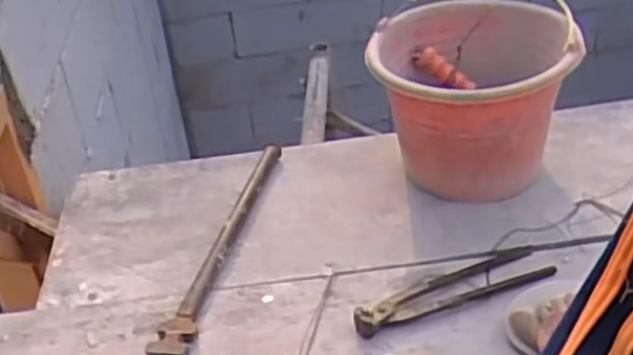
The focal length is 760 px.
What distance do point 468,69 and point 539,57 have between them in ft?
0.324

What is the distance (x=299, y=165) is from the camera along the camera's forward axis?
3.772ft

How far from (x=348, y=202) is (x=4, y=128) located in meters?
0.476

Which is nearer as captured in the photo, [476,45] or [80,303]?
[80,303]

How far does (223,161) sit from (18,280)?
0.363m

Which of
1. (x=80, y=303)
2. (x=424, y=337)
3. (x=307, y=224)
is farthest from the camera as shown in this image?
(x=307, y=224)

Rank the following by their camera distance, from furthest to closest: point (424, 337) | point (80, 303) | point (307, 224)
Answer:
point (307, 224) > point (80, 303) > point (424, 337)

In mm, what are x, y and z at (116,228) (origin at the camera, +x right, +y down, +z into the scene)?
(-279, 72, 1066)

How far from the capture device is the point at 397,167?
45.43 inches

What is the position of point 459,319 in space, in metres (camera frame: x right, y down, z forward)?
(0.159, 0.158, 0.857)

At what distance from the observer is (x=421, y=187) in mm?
1081

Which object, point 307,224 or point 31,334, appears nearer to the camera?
point 31,334

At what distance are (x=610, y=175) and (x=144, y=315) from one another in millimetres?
667

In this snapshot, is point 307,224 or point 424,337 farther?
point 307,224

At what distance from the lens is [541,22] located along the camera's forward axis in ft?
3.566

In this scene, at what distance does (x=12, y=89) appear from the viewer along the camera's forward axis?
42.07 inches

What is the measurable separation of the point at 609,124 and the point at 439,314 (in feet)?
1.672

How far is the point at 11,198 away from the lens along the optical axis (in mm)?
1106

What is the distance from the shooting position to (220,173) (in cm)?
114.6

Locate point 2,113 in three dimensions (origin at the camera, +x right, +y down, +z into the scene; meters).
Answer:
(-0.422, -0.086, 1.019)

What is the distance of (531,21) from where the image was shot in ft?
3.596

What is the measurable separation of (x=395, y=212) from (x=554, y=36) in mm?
328

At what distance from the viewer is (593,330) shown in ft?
1.039
